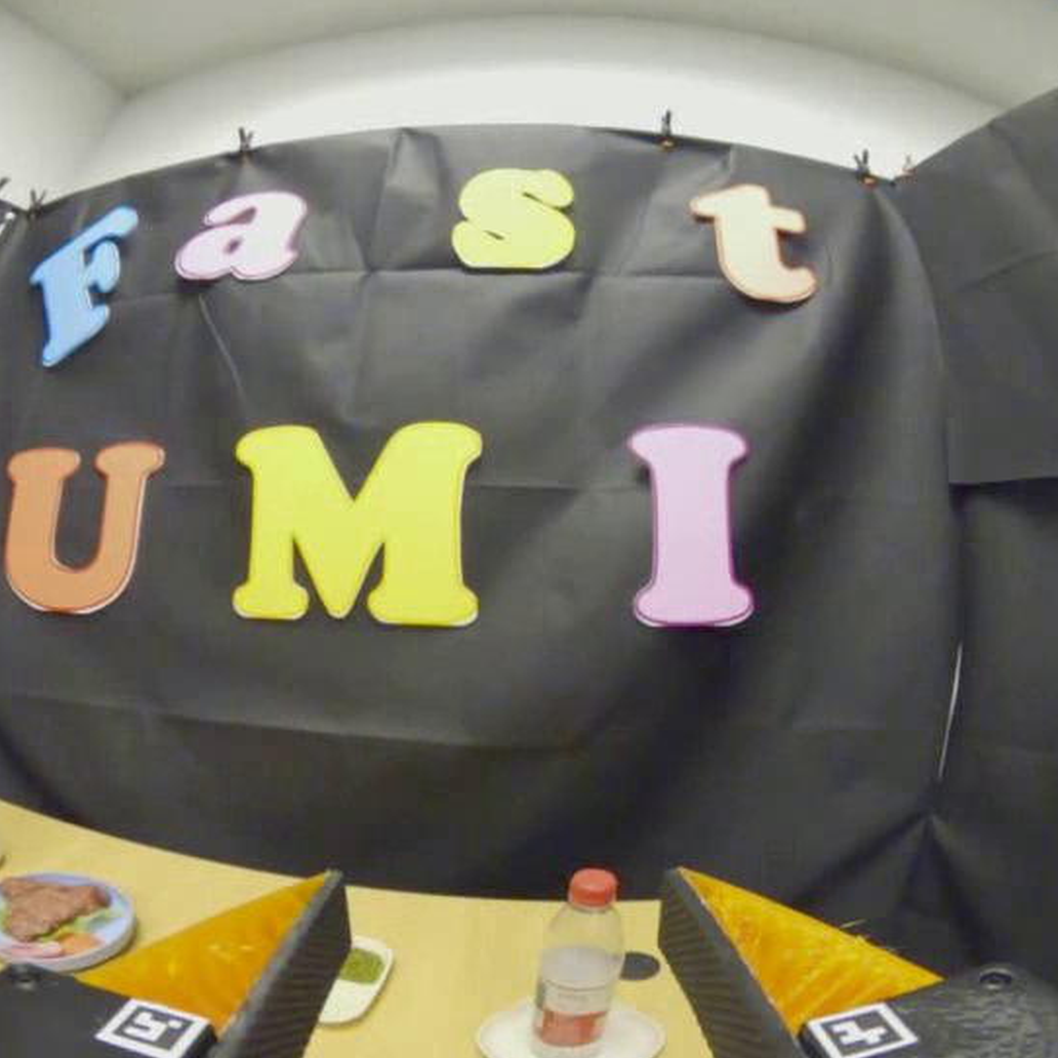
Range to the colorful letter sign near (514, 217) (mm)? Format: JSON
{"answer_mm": 717}
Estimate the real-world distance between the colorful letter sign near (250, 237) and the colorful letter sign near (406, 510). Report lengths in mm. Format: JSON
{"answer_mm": 560}
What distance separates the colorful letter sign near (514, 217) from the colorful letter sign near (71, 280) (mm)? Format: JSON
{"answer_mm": 750}
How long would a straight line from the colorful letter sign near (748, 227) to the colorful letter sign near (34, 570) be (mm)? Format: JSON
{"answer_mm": 1196}
